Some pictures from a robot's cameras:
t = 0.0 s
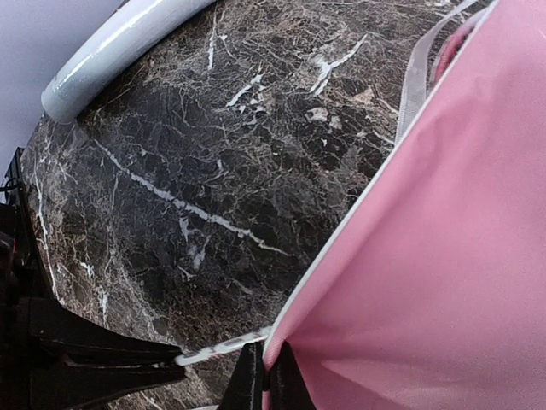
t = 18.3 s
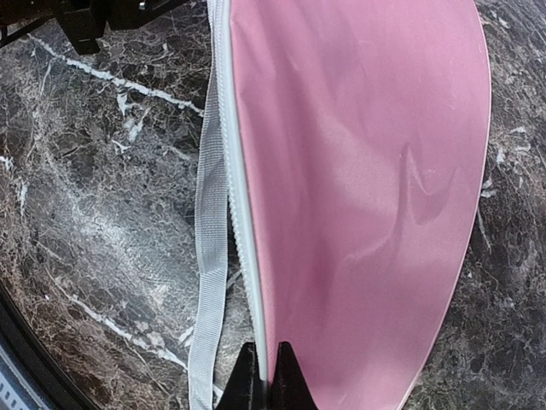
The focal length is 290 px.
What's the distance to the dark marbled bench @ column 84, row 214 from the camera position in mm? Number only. 191
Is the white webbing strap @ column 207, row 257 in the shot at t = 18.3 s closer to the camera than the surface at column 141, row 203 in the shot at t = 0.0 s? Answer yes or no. Yes.
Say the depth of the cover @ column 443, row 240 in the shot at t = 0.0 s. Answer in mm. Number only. 135
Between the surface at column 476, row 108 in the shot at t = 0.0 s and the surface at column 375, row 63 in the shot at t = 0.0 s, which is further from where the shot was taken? surface at column 375, row 63 in the shot at t = 0.0 s
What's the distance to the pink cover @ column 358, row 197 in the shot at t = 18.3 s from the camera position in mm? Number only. 168
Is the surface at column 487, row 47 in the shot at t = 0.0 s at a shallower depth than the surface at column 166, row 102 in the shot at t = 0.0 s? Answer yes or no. Yes.
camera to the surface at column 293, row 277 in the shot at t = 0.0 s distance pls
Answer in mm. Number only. 178
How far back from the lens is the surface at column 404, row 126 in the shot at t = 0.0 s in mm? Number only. 169
